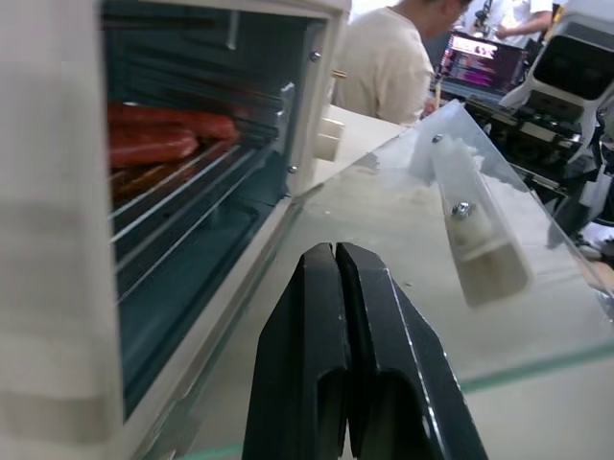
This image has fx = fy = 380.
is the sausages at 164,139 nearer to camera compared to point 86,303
no
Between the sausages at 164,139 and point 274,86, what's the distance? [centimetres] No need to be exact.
11 centimetres
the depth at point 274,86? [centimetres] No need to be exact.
31 centimetres
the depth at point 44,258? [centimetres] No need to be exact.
8 centimetres
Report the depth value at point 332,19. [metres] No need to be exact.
0.27 metres
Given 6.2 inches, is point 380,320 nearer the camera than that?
yes
